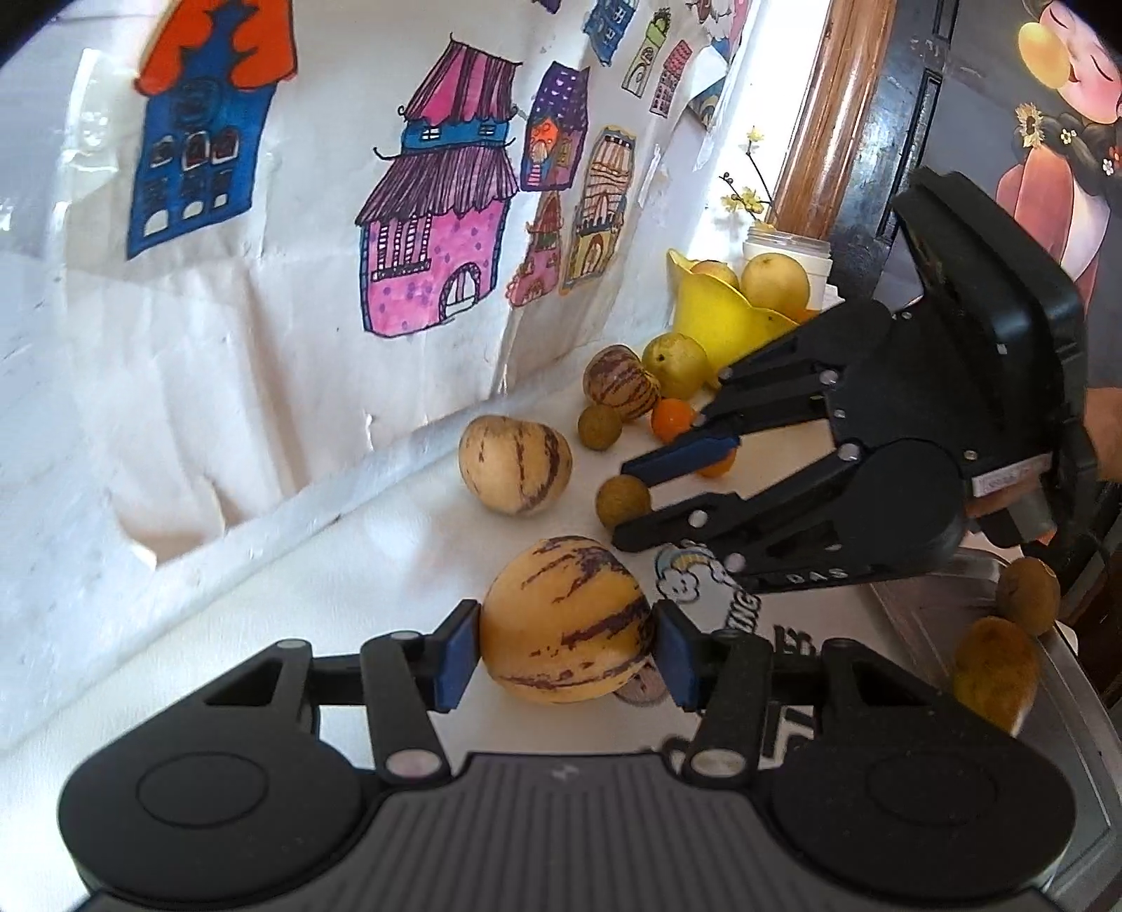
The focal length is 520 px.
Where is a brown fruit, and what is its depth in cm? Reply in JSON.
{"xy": [995, 656], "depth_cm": 16.9}
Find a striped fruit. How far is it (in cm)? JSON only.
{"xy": [566, 628], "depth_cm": 13.0}
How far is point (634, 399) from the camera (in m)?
0.330
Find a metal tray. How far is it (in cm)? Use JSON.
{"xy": [933, 609], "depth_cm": 26.1}
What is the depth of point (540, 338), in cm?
27.9
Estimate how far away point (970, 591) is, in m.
0.284
